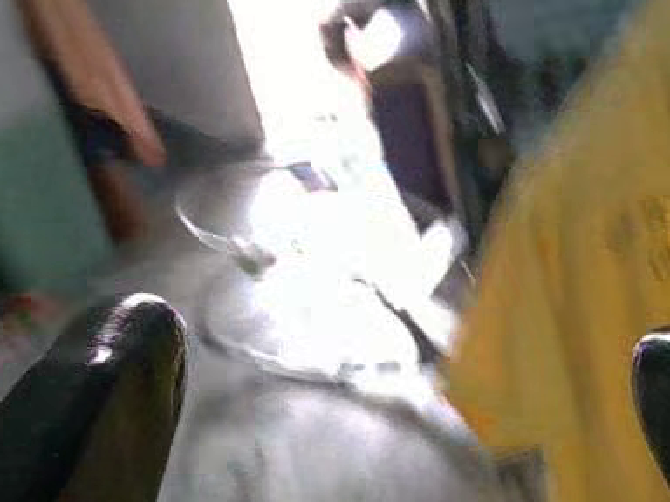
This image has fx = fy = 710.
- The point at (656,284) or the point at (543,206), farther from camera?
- the point at (656,284)
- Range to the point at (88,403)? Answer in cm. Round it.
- about 7 cm
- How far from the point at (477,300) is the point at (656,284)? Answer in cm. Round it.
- about 14 cm
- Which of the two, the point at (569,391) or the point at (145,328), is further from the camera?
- the point at (569,391)
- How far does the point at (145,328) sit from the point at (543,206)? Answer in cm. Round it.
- about 37 cm
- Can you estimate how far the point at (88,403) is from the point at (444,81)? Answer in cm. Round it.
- about 109 cm
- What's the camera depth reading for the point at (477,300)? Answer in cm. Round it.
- about 47 cm
